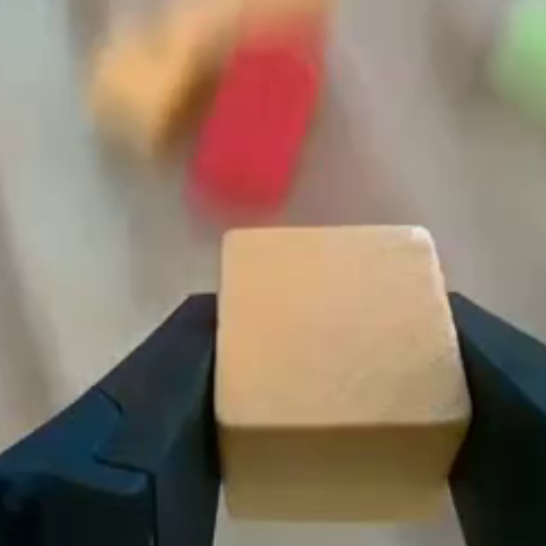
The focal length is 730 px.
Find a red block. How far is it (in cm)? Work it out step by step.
Position in the image: (264, 101)
Edges: (226, 218), (290, 20)
Apparent span = √((290 - 226)² + (218 - 20)²) = 208 px
Actual span ≈ 6.8 cm
Depth = focal length × actual span / apparent span = 730 × 6.8 / 208 = 23.9 cm
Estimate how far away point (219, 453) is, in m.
0.09
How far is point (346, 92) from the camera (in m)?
0.26
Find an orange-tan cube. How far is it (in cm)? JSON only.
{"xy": [344, 397], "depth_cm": 8.2}
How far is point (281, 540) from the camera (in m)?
0.23
